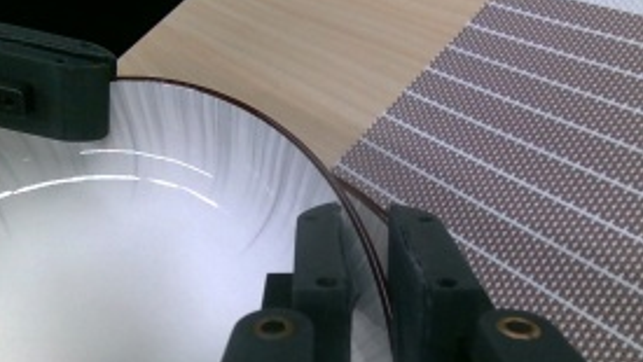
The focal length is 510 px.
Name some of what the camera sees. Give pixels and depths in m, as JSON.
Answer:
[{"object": "plate", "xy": [61, 288], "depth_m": 0.175}]

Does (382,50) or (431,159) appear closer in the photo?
(431,159)

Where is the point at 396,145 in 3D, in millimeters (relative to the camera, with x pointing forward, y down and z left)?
(182, -12, -26)

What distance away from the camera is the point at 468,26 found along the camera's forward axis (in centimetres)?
20.3

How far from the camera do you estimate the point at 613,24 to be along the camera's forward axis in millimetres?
178

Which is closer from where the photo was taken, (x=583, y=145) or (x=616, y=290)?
(x=616, y=290)

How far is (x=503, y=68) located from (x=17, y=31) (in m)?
0.159

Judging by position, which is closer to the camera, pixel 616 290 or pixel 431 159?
pixel 616 290

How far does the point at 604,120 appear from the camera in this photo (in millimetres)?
159

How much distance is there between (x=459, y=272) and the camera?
0.080 m

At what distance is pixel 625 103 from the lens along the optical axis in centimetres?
15.9

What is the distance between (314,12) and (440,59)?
75mm

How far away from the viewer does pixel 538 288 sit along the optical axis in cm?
13.5

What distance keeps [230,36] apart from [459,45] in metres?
0.118

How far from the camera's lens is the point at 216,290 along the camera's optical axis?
162mm

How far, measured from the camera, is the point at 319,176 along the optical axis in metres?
0.128

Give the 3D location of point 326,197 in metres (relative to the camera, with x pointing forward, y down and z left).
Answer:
(0.125, 0.004, -0.001)

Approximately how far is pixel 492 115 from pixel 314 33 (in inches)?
3.84
